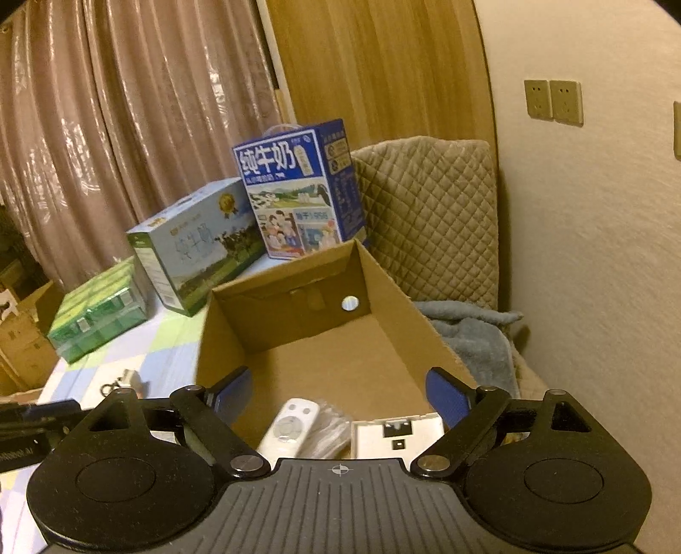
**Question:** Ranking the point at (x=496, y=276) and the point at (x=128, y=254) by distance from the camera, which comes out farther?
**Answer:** point at (x=128, y=254)

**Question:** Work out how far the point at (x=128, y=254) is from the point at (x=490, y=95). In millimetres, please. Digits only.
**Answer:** 1820

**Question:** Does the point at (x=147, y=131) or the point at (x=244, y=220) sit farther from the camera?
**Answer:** point at (x=147, y=131)

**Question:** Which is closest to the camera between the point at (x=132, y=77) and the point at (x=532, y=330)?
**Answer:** point at (x=532, y=330)

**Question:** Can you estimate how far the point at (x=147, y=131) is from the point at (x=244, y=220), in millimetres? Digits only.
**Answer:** 1051

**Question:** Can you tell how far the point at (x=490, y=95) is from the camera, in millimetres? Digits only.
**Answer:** 631

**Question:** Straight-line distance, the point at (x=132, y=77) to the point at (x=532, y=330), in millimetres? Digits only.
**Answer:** 1947

